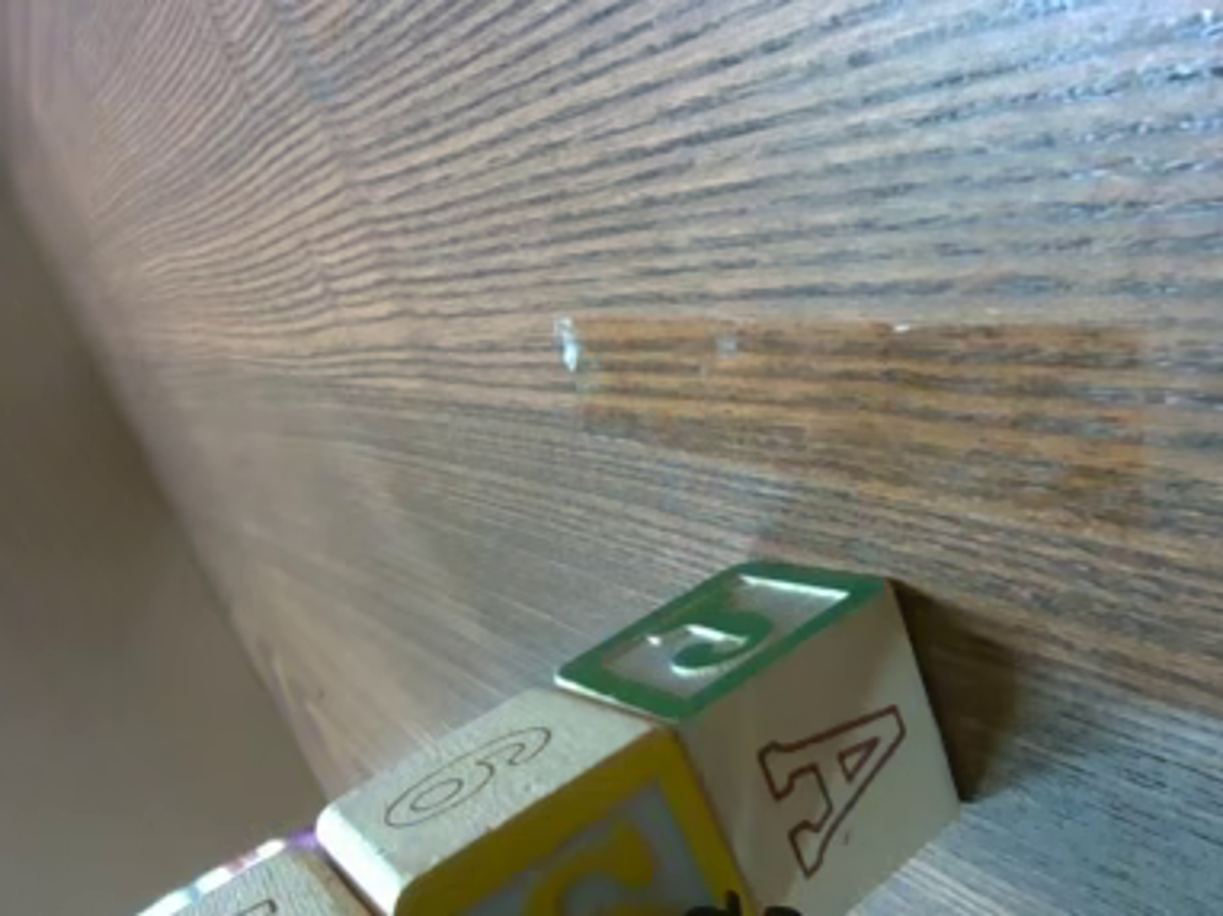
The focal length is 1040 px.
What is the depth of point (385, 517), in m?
0.269
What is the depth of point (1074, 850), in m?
0.110
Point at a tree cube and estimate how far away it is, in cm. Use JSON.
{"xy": [766, 661], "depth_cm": 10.3}
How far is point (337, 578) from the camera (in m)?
0.364
